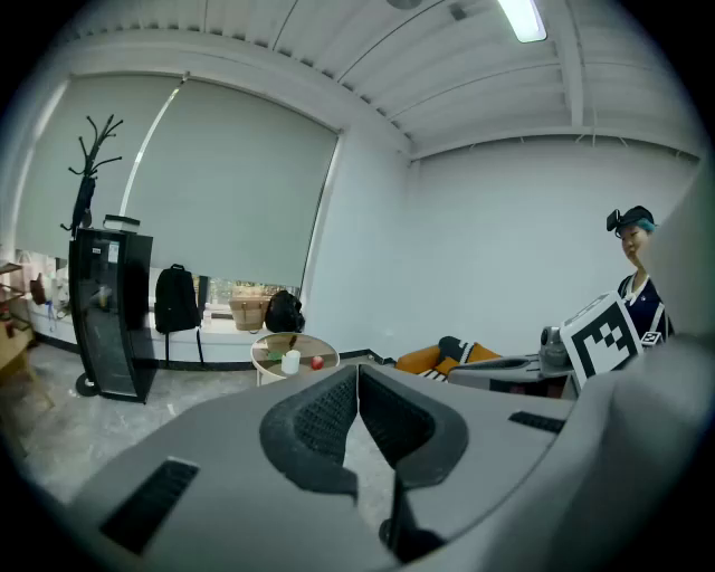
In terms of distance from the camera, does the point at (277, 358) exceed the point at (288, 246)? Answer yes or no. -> No
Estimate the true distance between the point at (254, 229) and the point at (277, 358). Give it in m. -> 1.11 m
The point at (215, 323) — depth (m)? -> 1.24 m
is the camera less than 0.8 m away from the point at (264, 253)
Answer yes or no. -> No
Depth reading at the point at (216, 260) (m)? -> 1.20 m
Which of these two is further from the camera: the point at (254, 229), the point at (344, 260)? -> The point at (344, 260)
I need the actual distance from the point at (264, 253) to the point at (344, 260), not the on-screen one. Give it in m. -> 0.79 m
